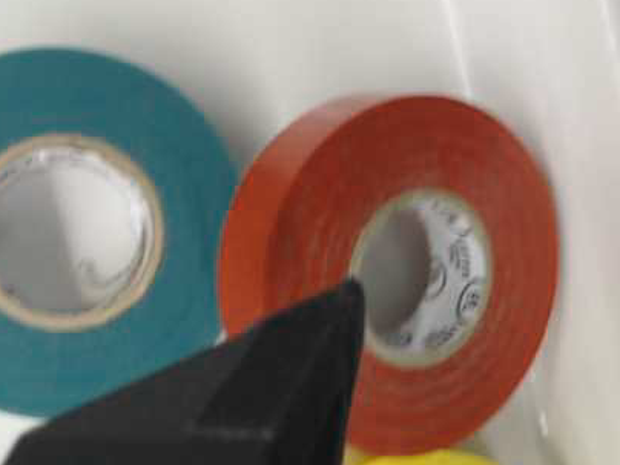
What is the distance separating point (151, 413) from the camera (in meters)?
0.093

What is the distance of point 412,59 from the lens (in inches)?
9.33

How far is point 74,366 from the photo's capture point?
19.4 cm

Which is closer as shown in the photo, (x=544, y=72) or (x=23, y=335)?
(x=23, y=335)

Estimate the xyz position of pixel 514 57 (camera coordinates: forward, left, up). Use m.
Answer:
(0.230, -0.047, 0.040)

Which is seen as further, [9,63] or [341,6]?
[341,6]

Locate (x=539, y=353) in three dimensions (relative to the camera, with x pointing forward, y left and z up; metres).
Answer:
(0.238, -0.055, -0.029)

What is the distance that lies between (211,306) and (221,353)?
9.2 cm

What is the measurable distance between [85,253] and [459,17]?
0.104 meters

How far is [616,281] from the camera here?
0.719 ft

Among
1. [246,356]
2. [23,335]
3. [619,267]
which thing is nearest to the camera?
[246,356]

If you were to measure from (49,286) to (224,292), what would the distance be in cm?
3.7

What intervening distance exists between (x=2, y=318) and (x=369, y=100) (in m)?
0.083

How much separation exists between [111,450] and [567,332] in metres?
0.165

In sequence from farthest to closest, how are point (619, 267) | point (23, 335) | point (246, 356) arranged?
1. point (619, 267)
2. point (23, 335)
3. point (246, 356)

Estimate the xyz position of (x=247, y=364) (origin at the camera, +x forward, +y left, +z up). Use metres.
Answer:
(0.107, 0.007, -0.014)

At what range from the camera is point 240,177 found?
0.224 metres

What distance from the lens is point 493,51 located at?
0.234 meters

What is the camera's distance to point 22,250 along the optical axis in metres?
0.202

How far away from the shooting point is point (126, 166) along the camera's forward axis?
20.1 centimetres

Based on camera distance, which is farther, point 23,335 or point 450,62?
point 450,62

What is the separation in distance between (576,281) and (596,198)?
21 millimetres

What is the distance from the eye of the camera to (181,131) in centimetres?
20.4
